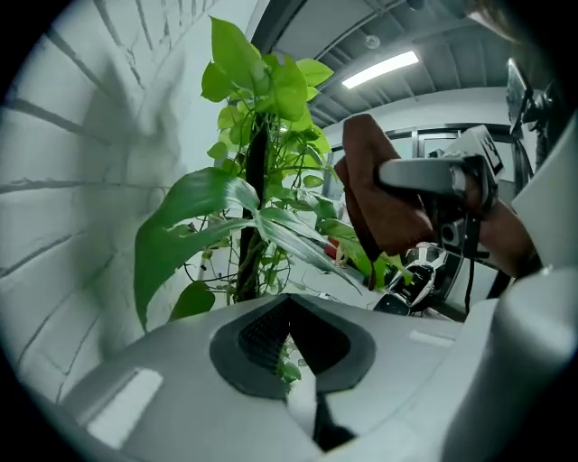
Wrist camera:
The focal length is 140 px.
Query: farther from camera: the cloth at (378, 198) or the spot at (403, 156)? Tell me briefly.
Result: Farther: the spot at (403, 156)
Query: I'd like to know which is nearer the camera: the spot at (387, 173) or the spot at (247, 231). Tell me briefly.
Result: The spot at (387, 173) is closer.
Query: So which is further, the spot at (181, 132) or the spot at (348, 106)? Tell me briefly.
Result: The spot at (348, 106) is the farther one.
Query: What's the distance to the spot at (303, 198) from the camera position? Tell me briefly.
Result: 285 mm from the camera.
Query: How much distance separates the camera from the spot at (393, 138)? Tell me briefly.
Result: It's 1923 mm away.
Query: What distance is there between the spot at (387, 173) and the cloth at (378, 198)? Tell me briefly.
Result: It comes to 25 mm.
